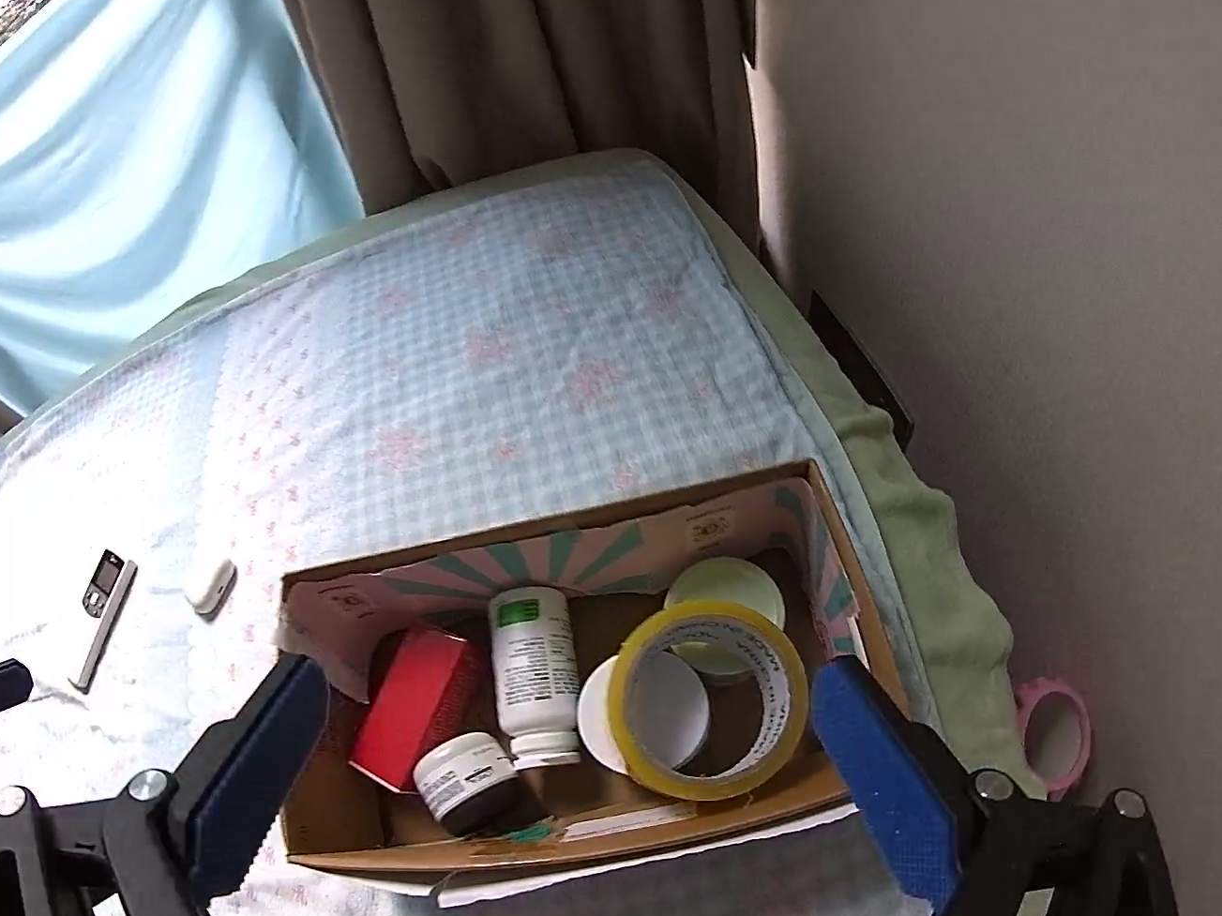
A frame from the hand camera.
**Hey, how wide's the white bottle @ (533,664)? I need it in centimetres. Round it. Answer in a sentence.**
The width across the white bottle @ (533,664) works out to 5 cm.

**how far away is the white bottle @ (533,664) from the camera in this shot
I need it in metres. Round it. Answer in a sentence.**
The white bottle @ (533,664) appears at a camera distance of 0.32 m.

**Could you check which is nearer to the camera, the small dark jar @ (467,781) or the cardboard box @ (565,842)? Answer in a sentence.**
In this photo, of the small dark jar @ (467,781) and the cardboard box @ (565,842), the one closer to the camera is the cardboard box.

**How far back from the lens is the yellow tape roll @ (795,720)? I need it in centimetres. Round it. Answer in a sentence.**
Looking through the camera, the yellow tape roll @ (795,720) is about 24 cm away.

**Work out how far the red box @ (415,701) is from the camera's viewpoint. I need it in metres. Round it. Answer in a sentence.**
The camera is separated from the red box @ (415,701) by 0.32 m.

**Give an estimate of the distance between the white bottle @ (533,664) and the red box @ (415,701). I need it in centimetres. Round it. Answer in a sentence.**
The straight-line distance between the white bottle @ (533,664) and the red box @ (415,701) is 8 cm.

